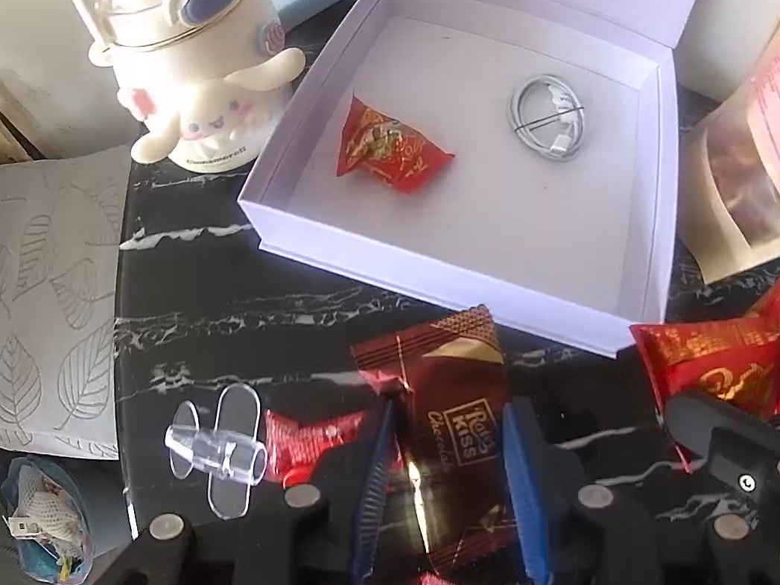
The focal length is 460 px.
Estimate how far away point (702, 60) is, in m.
0.30
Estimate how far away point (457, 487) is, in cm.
10.7
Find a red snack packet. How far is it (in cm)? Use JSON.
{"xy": [725, 361], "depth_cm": 11.5}
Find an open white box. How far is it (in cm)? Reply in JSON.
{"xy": [644, 284], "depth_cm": 23.5}
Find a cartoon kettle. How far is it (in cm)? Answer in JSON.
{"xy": [190, 53], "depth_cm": 16.4}
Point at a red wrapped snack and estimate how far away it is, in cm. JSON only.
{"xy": [390, 152], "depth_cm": 24.8}
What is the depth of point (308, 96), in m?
0.24
